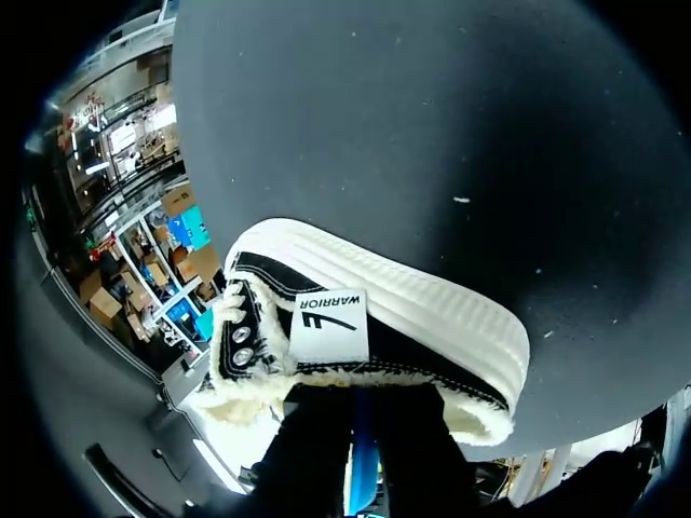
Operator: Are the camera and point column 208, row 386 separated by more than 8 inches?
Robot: no
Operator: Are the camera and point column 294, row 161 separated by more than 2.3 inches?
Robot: yes
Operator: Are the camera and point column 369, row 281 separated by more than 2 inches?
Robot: yes
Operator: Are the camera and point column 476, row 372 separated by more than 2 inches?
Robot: yes
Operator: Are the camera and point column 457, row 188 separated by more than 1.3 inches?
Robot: yes
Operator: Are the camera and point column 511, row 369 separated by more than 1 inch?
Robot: yes
